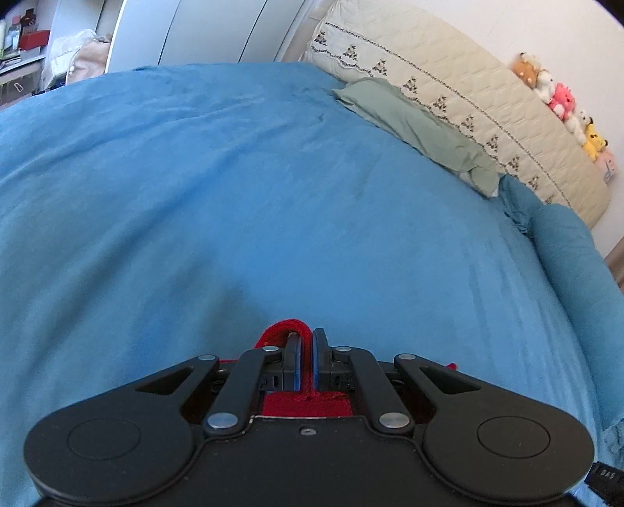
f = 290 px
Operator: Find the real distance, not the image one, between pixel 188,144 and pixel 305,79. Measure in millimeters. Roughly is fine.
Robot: 687 millimeters
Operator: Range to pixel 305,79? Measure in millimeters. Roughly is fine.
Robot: 774 millimeters
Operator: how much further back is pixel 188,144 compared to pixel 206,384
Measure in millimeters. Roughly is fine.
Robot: 202 millimeters
